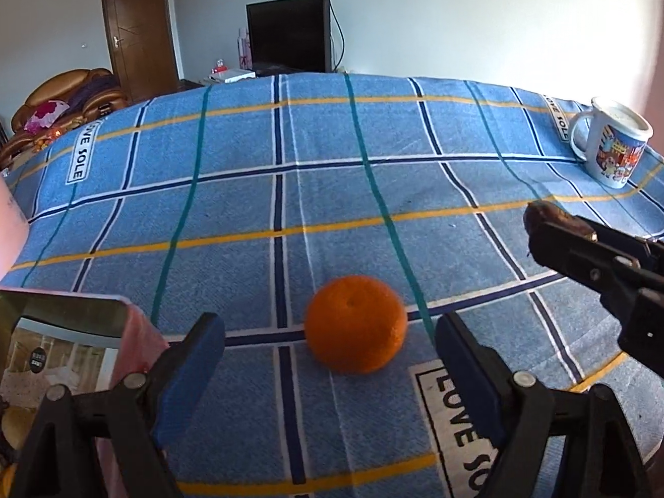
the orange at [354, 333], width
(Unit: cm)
4.5 centimetres

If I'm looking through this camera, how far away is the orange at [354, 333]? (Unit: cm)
11.9 centimetres

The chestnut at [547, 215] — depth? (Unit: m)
0.114 metres

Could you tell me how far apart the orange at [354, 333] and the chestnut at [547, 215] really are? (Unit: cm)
10.1 centimetres

